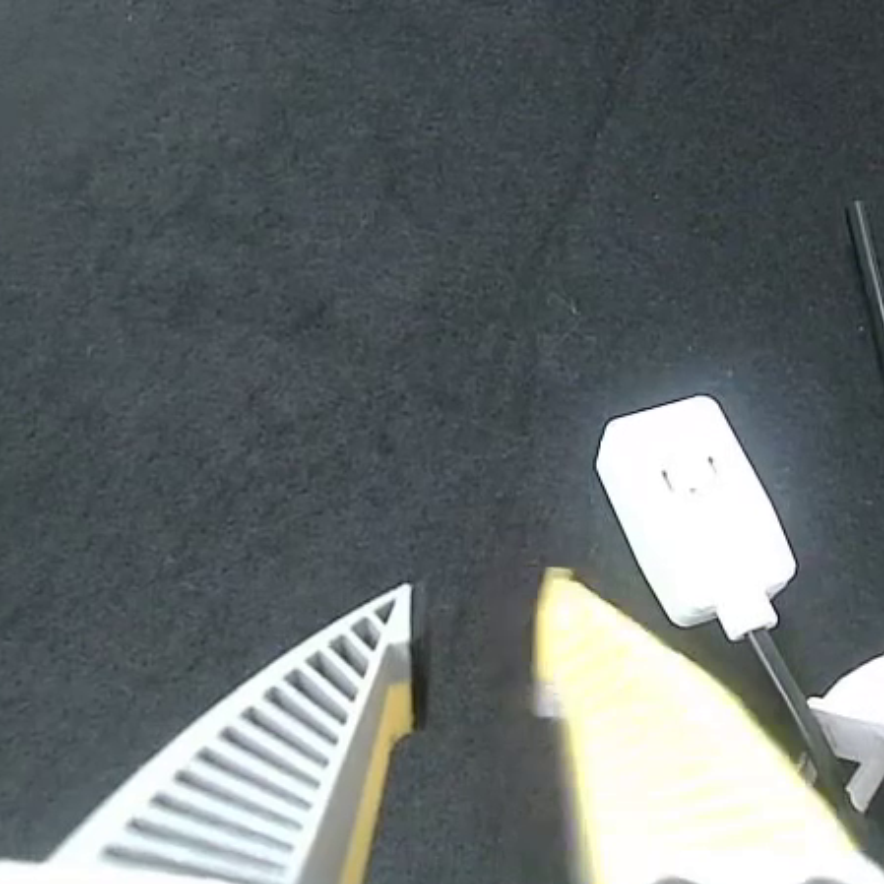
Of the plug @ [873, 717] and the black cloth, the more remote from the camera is the black cloth.
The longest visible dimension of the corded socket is fifty-five millimetres.
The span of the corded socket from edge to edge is thirty-four millimetres.
